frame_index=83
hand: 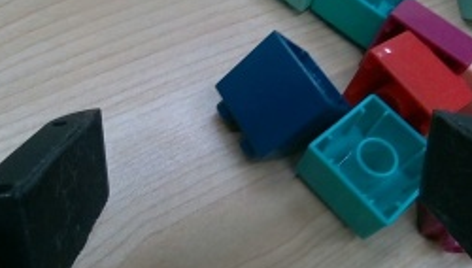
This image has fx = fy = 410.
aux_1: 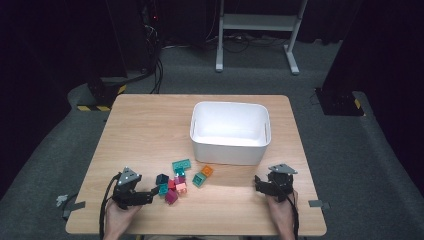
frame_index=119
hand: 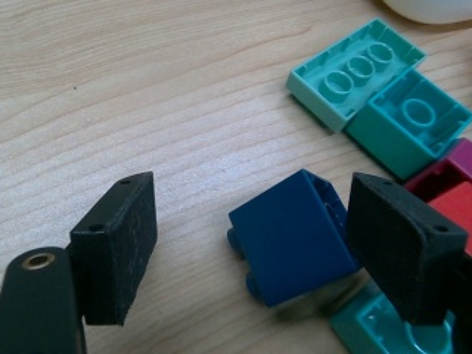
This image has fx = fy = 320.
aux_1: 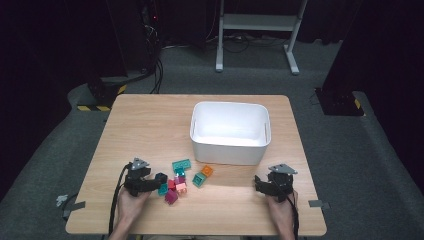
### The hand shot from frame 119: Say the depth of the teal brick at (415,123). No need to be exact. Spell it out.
Twelve centimetres.

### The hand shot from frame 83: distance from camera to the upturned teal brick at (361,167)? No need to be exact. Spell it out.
Thirteen centimetres.

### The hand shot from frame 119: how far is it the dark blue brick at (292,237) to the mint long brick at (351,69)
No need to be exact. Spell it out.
Nine centimetres.

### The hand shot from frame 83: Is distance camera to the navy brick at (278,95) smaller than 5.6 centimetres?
No.

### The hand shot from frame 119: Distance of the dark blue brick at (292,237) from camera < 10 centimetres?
Yes.

